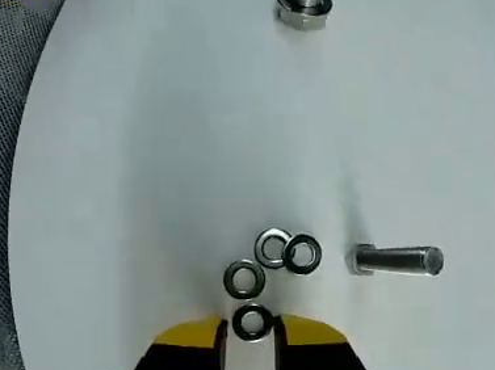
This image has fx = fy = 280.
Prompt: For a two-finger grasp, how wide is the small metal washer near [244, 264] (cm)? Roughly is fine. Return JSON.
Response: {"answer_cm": 2}

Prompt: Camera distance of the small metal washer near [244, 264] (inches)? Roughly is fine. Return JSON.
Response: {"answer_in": 5}

